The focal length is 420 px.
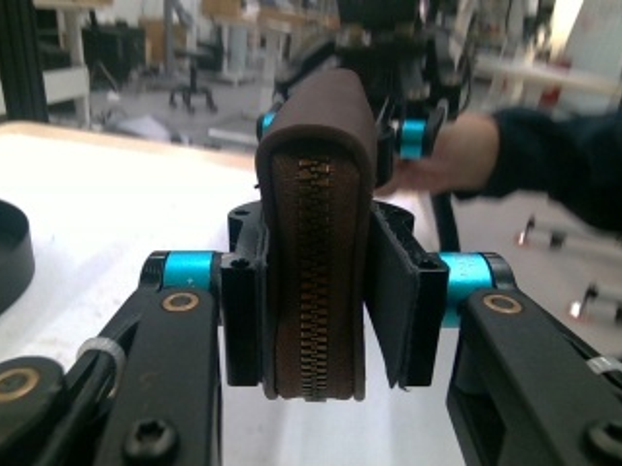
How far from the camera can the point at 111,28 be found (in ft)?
11.468

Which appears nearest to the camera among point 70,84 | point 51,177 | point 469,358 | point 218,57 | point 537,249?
point 469,358

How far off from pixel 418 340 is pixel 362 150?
0.037m

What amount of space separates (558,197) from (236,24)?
2393 millimetres

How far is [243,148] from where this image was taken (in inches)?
100.06

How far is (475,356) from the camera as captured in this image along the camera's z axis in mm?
70

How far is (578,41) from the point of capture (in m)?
3.201

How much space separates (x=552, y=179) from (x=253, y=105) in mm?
3546

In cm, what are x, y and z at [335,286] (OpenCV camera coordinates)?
(0.5, 1.1, 9.0)

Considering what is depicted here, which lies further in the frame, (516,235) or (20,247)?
(516,235)

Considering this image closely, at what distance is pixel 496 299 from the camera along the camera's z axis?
7.6 centimetres

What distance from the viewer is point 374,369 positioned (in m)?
0.243

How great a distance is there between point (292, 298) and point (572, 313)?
1.709m

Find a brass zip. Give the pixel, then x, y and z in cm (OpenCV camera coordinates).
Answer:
(315, 270), at (0.1, 0.8, 8.9)

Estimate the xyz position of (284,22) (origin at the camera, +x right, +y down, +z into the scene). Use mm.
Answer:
(-144, -1134, 2254)

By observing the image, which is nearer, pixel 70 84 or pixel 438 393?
pixel 438 393

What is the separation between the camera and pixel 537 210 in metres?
2.376

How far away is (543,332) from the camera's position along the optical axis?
2.63 inches
